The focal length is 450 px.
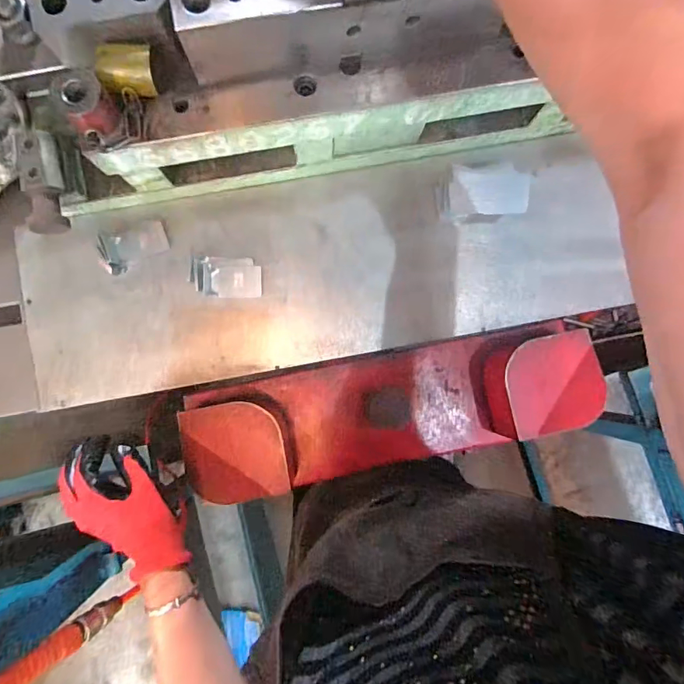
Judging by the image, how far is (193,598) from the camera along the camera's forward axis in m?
0.435

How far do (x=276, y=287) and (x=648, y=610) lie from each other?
0.432 meters

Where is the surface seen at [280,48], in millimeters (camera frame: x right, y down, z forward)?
(-54, -259, 391)

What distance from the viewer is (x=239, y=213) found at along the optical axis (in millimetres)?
535

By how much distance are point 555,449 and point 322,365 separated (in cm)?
104.3

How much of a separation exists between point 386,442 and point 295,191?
362 millimetres

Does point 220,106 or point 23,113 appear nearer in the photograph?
point 220,106

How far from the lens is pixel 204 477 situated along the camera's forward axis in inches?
20.79

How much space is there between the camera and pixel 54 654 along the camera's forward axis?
37.0cm

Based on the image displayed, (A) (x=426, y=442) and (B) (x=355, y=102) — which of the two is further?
(A) (x=426, y=442)

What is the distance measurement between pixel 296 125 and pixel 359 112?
6.2cm

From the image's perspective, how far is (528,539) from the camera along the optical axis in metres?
0.260

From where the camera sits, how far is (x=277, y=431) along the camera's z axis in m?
0.548

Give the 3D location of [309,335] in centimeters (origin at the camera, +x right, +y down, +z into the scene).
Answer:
(-3.8, -0.8, 53.0)

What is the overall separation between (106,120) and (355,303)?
0.998 feet

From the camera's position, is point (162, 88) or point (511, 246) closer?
point (162, 88)

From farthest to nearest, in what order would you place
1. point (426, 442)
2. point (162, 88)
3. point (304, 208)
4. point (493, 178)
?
point (426, 442)
point (304, 208)
point (493, 178)
point (162, 88)

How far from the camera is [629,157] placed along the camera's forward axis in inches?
9.49

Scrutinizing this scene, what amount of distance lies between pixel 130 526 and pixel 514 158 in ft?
1.930

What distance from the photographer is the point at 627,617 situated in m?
0.191

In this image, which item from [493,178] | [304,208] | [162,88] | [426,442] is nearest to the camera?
[162,88]

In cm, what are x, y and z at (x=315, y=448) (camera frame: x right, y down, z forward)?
(-3.7, 14.9, 62.6)

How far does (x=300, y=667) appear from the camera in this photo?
26.1cm
